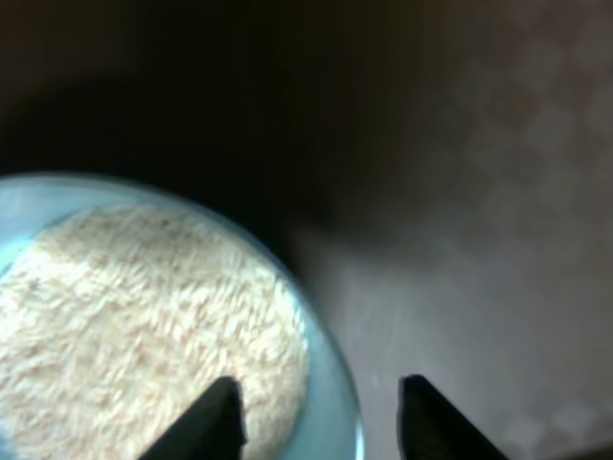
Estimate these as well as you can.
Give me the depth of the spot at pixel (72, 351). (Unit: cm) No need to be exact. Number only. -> 14
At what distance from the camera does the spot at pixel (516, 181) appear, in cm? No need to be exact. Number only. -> 14
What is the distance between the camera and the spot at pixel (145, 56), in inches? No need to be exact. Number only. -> 5
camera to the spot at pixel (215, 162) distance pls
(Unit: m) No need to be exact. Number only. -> 0.14
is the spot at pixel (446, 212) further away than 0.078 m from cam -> Yes.
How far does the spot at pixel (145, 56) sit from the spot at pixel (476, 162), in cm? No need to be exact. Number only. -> 10
